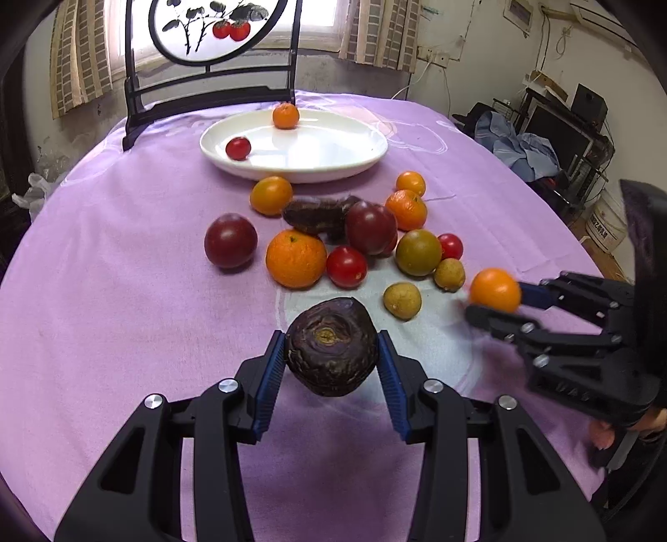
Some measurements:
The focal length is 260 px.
Q1. Give the depth of the surface at (116, 304) relative to the camera.
A1. 152 mm

Q2. Estimate depth: the surface at (400, 401).
A2. 74 mm

Q3. Looking at this photo, is the surface at (179, 382) or the surface at (311, 94) farther from where the picture was taken?
A3. the surface at (311, 94)

Q4. For this image, is the camera closer to the surface at (286, 350) or not, when compared with the surface at (157, 291)?
A4. yes

Q5. Tell me how far into the scene the surface at (216, 239) sits, measured from the camera.
A5. 168 mm

Q6. Estimate the distance that separates the surface at (311, 94) and the surface at (286, 350).
A6. 647 mm

Q7. What's the as-the-crow-flies distance from the surface at (116, 304) to the surface at (400, 401)?
A7. 210 mm

